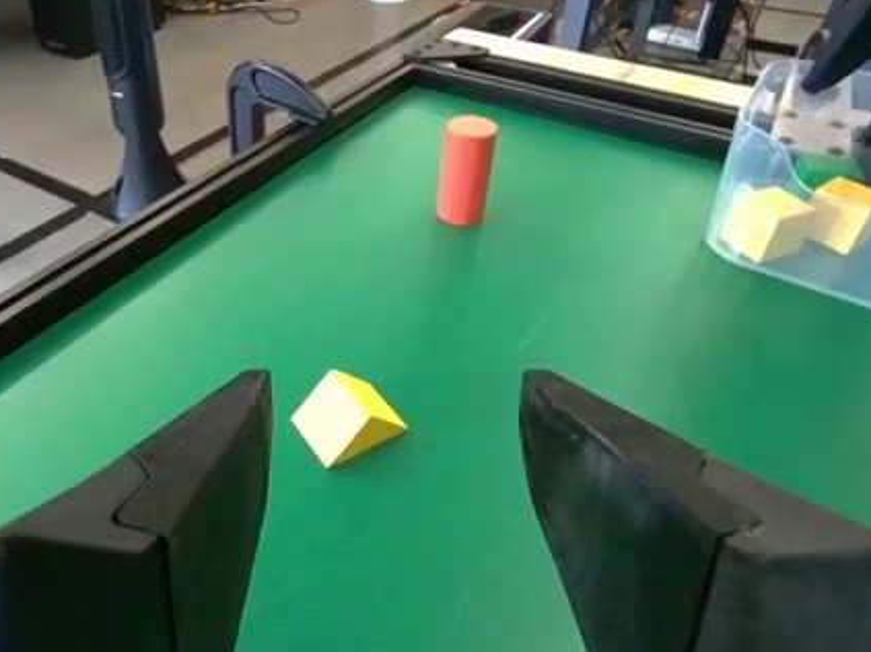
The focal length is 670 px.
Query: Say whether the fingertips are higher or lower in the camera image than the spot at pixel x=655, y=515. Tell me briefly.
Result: The fingertips are higher in the camera image.
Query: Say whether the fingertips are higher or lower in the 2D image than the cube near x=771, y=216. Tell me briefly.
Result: In the 2D image, the fingertips appear lower than the cube near x=771, y=216.
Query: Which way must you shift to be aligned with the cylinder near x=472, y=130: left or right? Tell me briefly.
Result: Should be right.
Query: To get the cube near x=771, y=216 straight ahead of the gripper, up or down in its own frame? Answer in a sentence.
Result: In the tool frame, pointing straight at the cube near x=771, y=216 requires the gripper to move down.
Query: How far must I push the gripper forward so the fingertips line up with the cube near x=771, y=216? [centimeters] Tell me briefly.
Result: Close to 25.0 cm.
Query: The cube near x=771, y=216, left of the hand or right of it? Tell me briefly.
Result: Should be right.
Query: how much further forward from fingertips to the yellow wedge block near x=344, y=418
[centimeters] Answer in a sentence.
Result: The yellow wedge block near x=344, y=418 is 13.8 cm ahead.
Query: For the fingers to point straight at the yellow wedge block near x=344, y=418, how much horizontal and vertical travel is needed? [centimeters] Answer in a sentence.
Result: Go 1.0 cm to the left and 8.6 cm down.
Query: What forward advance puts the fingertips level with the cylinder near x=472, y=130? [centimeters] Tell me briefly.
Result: Approximately 29.2 cm.
